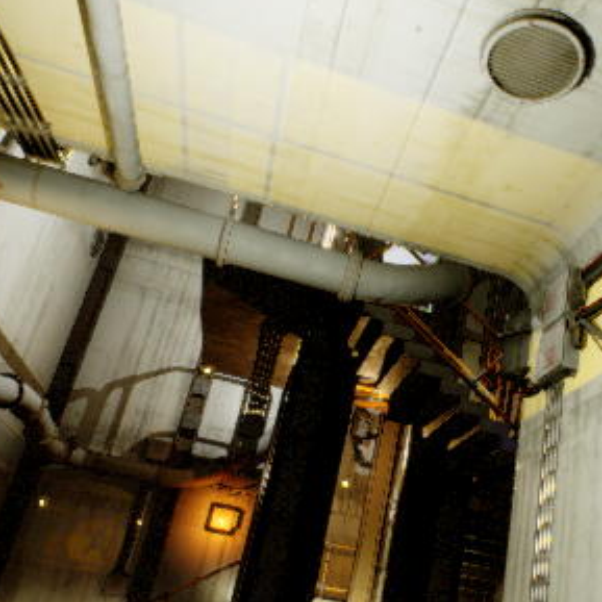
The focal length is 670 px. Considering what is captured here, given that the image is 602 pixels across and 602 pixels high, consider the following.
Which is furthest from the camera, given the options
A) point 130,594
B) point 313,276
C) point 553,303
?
point 130,594

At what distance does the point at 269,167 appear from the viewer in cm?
723

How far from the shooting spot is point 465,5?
4969 mm

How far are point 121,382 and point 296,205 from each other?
41.8ft

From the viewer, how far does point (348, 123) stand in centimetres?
636

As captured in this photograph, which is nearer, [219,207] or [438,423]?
[438,423]

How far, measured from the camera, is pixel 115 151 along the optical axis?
722cm

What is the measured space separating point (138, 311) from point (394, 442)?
840cm

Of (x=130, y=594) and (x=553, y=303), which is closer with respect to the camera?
(x=553, y=303)

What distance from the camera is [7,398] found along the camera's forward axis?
1221 centimetres

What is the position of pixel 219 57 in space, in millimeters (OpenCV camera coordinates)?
(-625, -2015, 6094)

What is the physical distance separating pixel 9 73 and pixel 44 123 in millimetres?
619

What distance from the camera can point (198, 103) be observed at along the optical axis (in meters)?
6.67

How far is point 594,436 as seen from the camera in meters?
5.39

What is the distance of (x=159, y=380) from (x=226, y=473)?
335 cm

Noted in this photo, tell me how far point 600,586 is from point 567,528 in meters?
0.79

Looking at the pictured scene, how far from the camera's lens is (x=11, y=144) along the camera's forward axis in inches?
470

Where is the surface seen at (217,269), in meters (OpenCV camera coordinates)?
(-1.31, -0.45, 11.75)

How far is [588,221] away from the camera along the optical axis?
21.2 feet

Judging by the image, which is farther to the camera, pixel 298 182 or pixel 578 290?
pixel 298 182

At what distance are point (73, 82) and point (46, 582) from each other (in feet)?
45.3

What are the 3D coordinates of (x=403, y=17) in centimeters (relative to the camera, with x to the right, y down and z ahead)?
(81, -210, 522)

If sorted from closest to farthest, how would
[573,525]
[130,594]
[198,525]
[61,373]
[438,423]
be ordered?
[573,525] < [438,423] < [130,594] < [198,525] < [61,373]
